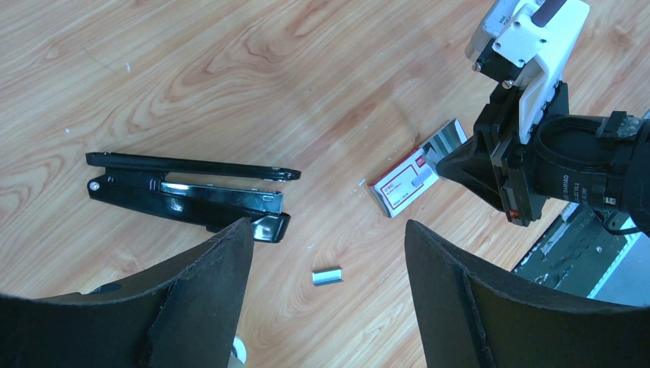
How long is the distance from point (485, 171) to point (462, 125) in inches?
4.26

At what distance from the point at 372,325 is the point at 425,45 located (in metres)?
0.295

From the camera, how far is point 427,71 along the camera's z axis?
34.6cm

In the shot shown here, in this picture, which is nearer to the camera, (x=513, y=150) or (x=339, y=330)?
(x=513, y=150)

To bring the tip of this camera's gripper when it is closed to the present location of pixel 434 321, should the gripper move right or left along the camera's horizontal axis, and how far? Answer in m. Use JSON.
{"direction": "right", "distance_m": 0.035}

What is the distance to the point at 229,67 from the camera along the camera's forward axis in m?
0.280

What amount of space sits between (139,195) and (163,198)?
0.017 metres

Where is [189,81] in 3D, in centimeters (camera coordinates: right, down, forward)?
(-11.6, -8.6, 27.0)

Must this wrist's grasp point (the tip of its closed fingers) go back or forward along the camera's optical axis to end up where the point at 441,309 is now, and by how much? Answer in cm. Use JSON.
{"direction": "back", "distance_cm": 5.0}

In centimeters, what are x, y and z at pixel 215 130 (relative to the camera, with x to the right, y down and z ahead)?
(-9.8, -4.8, 27.8)

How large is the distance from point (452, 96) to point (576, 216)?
0.807 ft

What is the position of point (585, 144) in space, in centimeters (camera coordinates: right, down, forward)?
(15.4, -2.6, 19.8)

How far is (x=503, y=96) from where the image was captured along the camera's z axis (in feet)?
0.714

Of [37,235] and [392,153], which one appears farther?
[392,153]

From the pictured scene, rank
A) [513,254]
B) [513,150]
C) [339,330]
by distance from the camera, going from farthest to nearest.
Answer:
[513,254] > [339,330] > [513,150]

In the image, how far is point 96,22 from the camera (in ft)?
0.807

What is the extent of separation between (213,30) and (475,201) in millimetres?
317

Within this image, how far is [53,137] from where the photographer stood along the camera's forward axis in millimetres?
240

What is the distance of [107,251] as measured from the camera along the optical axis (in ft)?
0.838

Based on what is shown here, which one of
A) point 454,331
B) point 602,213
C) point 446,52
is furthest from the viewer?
point 602,213

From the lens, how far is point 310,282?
0.313m

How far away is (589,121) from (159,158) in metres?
0.298

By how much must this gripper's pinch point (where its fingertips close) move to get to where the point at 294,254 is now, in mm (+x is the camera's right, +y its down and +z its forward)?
(-32, 45, 157)

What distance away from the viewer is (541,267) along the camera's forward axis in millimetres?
412

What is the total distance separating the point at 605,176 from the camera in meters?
0.190

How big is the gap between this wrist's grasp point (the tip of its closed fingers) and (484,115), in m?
0.138

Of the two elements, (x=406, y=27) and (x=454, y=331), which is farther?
(x=406, y=27)
